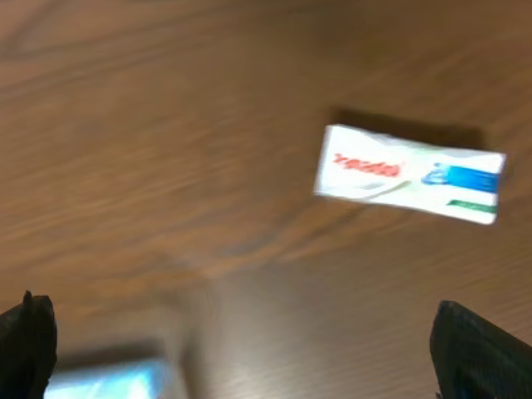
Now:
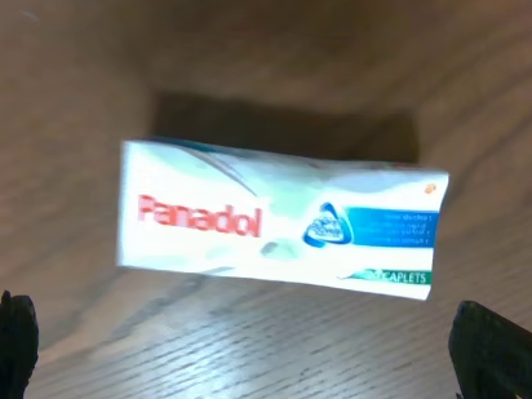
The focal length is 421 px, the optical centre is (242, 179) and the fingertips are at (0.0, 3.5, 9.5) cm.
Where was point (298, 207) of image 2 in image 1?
[421, 163]
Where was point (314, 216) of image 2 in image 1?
[430, 169]
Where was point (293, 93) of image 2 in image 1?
[414, 114]
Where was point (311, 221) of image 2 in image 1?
[428, 171]
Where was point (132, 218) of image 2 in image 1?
[328, 165]
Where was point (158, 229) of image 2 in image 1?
[342, 171]
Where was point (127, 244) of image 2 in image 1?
[323, 179]
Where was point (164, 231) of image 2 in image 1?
[345, 172]
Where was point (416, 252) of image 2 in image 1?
[486, 194]
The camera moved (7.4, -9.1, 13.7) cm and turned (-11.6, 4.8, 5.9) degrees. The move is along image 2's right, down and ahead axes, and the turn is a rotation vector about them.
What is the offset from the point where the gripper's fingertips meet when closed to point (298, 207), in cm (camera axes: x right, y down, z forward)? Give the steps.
Same point in image 1: (421, 163)
Lens distortion: small
With the camera's turn undone = (421, 163) rotated by (11.6, -4.8, -5.9) degrees = (379, 61)
Shift in y = 61 − 207 = -146 px
Pixels from centre = 61 − 179 = -118 px
Depth = (focal length × move down − pixels from centre × move ahead) ÷ shift = (421 × (-9.1) − (-118) × 13.7) ÷ (-146) = (-3831.1 − (-1616.6)) ÷ (-146) = -2214.5 ÷ (-146) = 15.2 cm
Right of the camera = (x − centre x) × depth ÷ focal length = (298 − 242) × 15.2 ÷ 421 = 2.0 cm
Down from the camera = (y − centre y) × depth ÷ focal length = (207 − 179) × 15.2 ÷ 421 = 1.0 cm
Offset = (right, down, depth) − fingertips = (2.0, 1.0, 15.2) − (0.0, 3.5, 9.5) = (2.0, -2.5, 5.7) cm
Between the fingers? no
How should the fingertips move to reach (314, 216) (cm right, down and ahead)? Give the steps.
Same point in image 1: (430, 169)
Lens distortion: small
With the camera's turn undone = (430, 169) rotated by (11.6, -4.8, -5.9) degrees = (388, 66)
Shift in y = 66 − 216 = -150 px
Pixels from centre = 66 − 179 = -113 px
Depth = (focal length × move down − pixels from centre × move ahead) ÷ shift = (421 × (-9.1) − (-113) × 13.7) ÷ (-150) = (-3831.1 − (-1548.1)) ÷ (-150) = -2283 ÷ (-150) = 15.2 cm
Right of the camera = (x − centre x) × depth ÷ focal length = (314 − 242) × 15.2 ÷ 421 = 2.6 cm
Down from the camera = (y − centre y) × depth ÷ focal length = (216 − 179) × 15.2 ÷ 421 = 1.3 cm
Offset = (right, down, depth) − fingertips = (2.6, 1.3, 15.2) − (0.0, 3.5, 9.5) = (2.6, -2.2, 5.7) cm
Between the fingers? no
